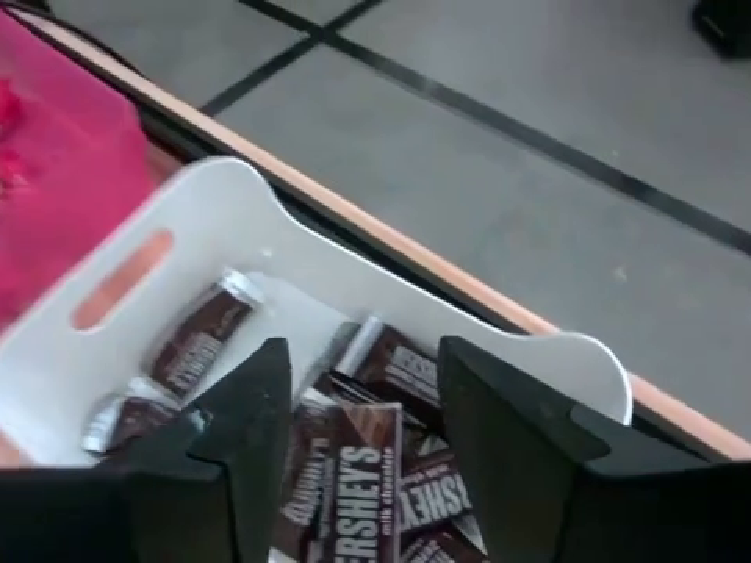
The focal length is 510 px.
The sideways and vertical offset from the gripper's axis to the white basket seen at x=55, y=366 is 12.0 cm left and 4.9 cm down.
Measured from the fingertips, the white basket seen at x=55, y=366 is 15.3 cm away.
